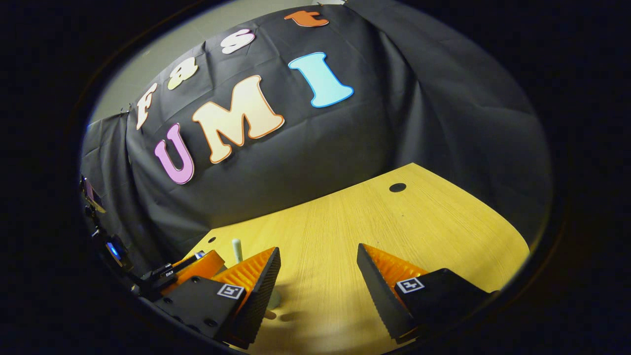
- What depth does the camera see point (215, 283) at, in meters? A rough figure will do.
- about 0.06m
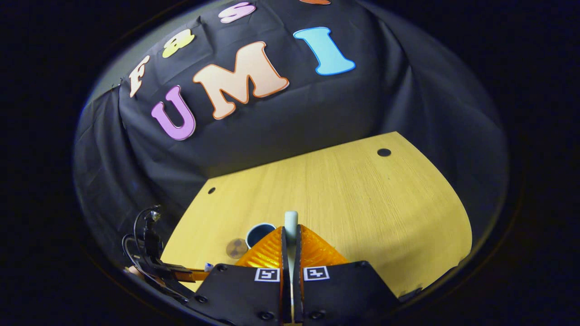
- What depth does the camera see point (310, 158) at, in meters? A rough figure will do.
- about 0.63m
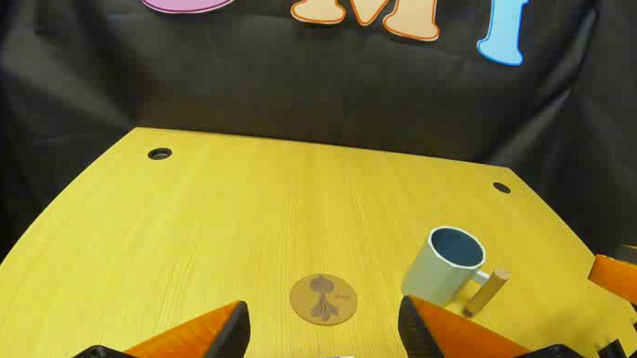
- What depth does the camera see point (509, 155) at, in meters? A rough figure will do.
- about 0.71m
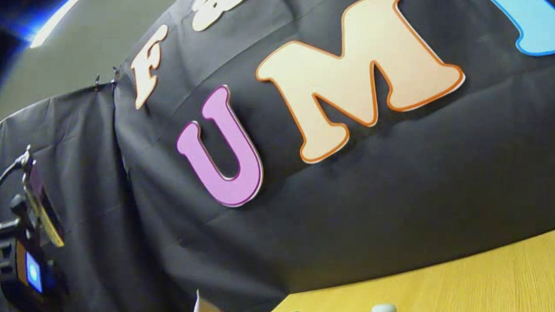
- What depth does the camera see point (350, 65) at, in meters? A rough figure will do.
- about 0.55m
